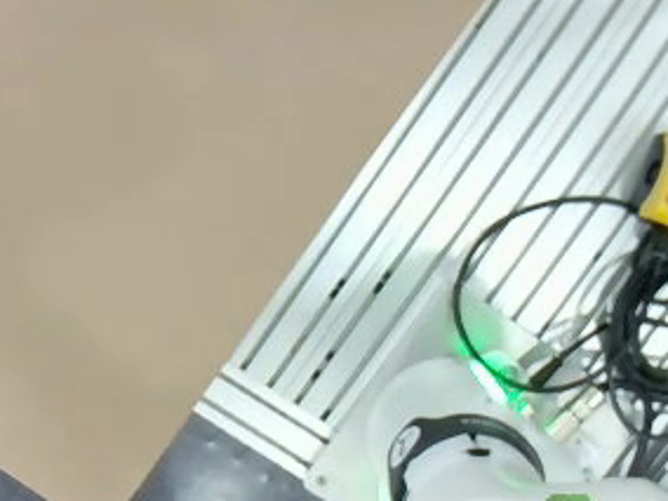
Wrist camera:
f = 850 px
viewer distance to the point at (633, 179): 0.750 m
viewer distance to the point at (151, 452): 0.644 m
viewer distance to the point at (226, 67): 0.592 m
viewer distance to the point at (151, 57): 0.590 m
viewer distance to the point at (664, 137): 0.715 m
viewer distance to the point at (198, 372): 0.632 m
